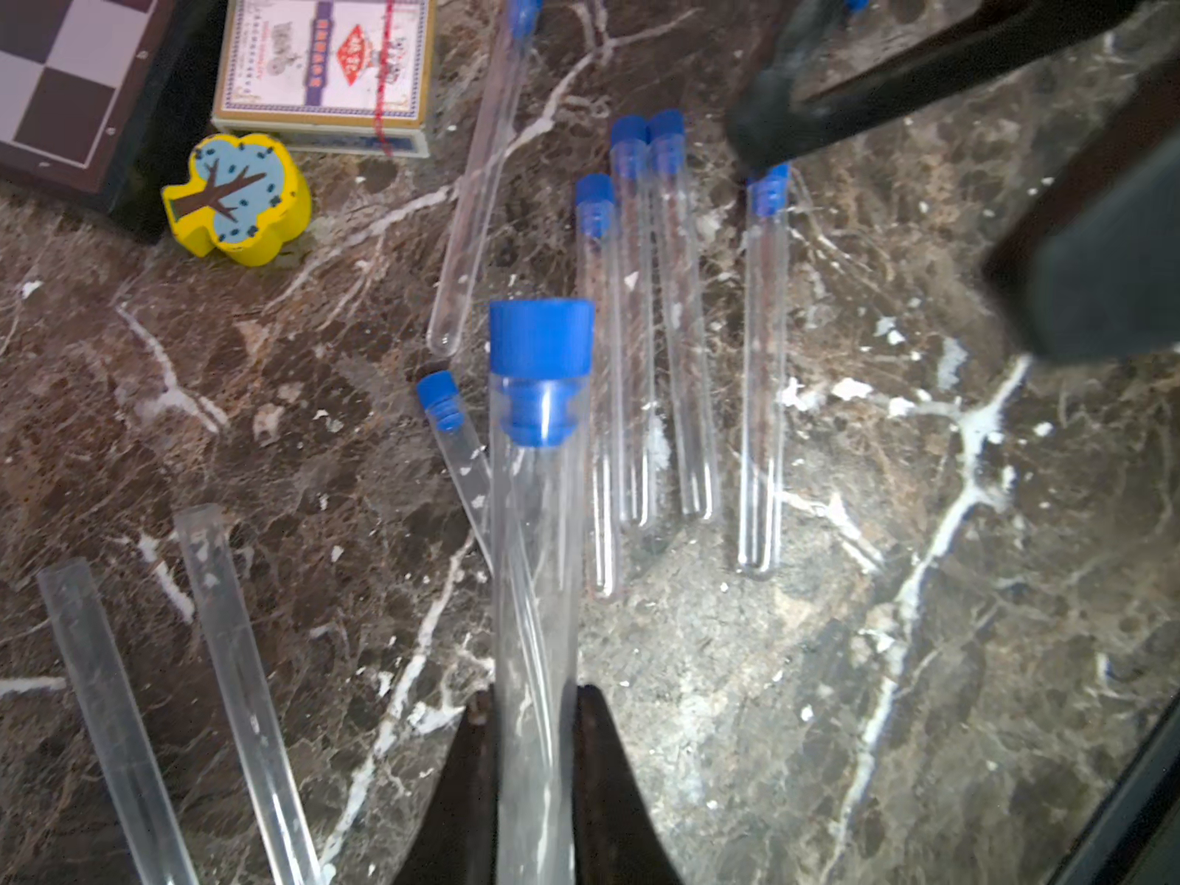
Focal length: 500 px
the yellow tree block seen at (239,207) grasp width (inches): 2.2
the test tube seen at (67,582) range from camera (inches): 7.8
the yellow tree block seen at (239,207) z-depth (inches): 8.0
